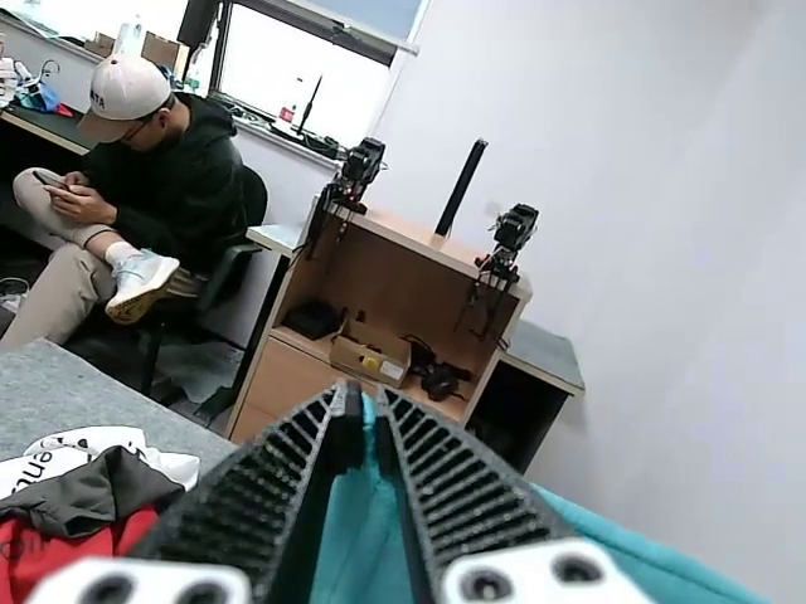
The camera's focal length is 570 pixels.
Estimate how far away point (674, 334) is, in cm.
169.8
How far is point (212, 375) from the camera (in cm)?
202.5
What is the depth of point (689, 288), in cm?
167.9
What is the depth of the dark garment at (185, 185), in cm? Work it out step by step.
Physical size ≈ 40.8 cm
Endpoints: (117, 230), (237, 153)
Apparent size = √((237 - 117)² + (230 - 153)²) = 143 px
Distance from the camera = focal length · physical size / apparent size = 570 · 40.8 / 143 = 162.6 cm
